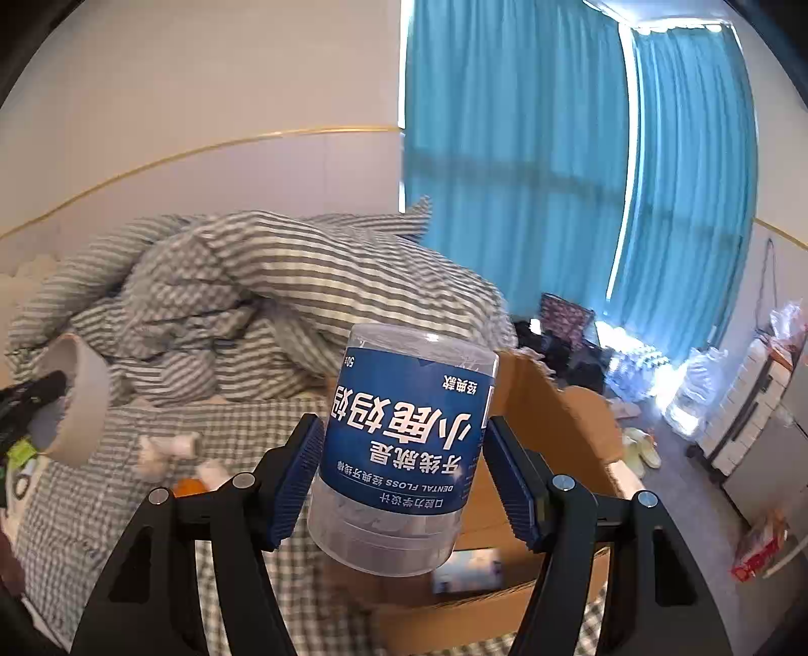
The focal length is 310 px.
Operator: In this image, is the blue label at 408,420 narrower than 2 centimetres?
A. No B. Yes
Robot: A
Operator: Which is closer: the cardboard box at 570,427, the blue label at 408,420?
A. the cardboard box B. the blue label
Robot: B
Operator: Estimate the true distance between the blue label at 408,420 and the cardboard box at 570,427.
A. 13 centimetres B. 27 centimetres C. 7 centimetres
Robot: B
